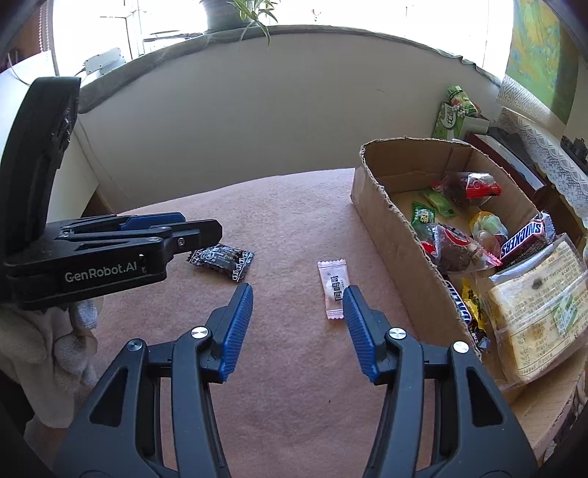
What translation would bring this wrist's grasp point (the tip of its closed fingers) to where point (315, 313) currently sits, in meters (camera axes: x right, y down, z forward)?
(0.013, 0.020, 0.021)

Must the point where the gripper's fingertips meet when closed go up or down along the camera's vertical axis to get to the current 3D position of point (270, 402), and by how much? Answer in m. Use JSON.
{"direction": "down", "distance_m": 0.069}

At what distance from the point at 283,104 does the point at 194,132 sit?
0.814 feet

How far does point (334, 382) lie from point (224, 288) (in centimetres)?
10.6

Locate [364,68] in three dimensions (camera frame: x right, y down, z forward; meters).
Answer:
(0.189, -0.448, 0.480)

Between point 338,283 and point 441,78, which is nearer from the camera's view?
point 338,283

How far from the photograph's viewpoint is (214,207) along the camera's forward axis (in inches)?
8.77

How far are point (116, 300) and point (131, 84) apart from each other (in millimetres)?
540

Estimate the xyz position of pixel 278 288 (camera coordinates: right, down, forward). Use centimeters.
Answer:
(-1.3, 4.2, 16.4)

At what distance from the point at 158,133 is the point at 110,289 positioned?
1.928 ft

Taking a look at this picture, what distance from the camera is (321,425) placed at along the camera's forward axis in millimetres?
99

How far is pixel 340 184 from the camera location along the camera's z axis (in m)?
0.24

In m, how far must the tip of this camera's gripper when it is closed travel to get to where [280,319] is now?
0.03

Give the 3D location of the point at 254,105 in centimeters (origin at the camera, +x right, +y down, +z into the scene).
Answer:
(-10.7, -32.5, 51.2)

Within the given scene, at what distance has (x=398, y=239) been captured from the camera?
5.11 inches

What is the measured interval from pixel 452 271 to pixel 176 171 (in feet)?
2.24

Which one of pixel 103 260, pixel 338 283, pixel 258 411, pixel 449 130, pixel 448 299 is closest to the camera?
pixel 103 260

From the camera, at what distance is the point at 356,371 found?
122mm

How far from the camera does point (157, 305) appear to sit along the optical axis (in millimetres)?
154

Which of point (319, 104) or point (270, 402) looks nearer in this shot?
point (270, 402)

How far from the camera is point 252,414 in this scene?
0.10 meters

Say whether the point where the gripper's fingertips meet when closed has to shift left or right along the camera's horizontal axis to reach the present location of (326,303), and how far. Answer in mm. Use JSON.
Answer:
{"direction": "right", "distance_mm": 20}

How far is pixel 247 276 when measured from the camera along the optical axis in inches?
6.75

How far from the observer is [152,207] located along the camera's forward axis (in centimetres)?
23.3

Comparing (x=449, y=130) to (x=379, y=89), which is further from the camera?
(x=449, y=130)

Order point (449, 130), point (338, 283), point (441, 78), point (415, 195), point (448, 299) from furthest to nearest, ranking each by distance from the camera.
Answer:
point (449, 130) > point (441, 78) > point (415, 195) > point (338, 283) > point (448, 299)

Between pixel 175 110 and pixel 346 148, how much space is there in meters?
0.52
